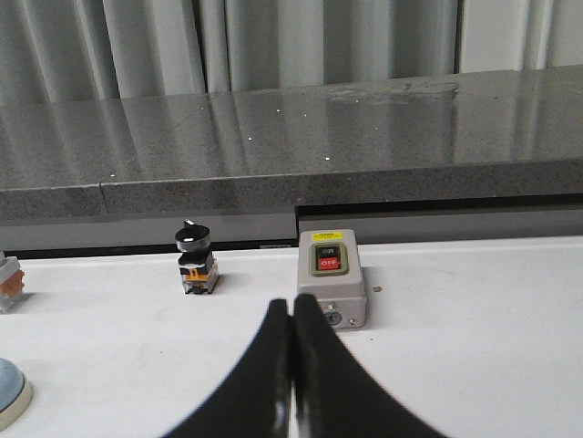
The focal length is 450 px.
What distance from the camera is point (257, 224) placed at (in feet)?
1.768

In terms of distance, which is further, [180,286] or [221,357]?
[180,286]

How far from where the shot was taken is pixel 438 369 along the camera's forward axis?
0.348 meters

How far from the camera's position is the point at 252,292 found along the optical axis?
0.461 m

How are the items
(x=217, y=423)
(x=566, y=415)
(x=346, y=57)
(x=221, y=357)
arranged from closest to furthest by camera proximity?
(x=217, y=423) < (x=566, y=415) < (x=221, y=357) < (x=346, y=57)

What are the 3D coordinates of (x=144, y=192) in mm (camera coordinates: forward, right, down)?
(514, -165, -19)

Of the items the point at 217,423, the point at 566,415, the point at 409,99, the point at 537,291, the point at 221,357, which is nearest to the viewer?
the point at 217,423

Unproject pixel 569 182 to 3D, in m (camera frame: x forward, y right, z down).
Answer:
(0.472, 0.293, -0.027)

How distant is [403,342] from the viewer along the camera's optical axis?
376mm

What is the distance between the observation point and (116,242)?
56.2 centimetres

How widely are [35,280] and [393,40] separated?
848 millimetres

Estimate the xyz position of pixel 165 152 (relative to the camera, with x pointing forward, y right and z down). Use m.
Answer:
(0.616, -0.169, -0.076)

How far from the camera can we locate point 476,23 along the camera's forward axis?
96.4 centimetres

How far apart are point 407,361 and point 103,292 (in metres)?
0.319

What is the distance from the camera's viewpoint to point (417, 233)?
1.727ft

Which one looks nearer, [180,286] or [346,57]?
[180,286]

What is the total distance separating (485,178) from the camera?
1.563 ft

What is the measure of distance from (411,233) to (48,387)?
39.1cm

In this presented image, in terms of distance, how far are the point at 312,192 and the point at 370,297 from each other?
132 mm

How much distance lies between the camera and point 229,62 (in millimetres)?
1047

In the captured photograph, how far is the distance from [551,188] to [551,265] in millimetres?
80

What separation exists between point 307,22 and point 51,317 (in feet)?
2.691

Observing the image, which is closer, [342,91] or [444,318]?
[444,318]
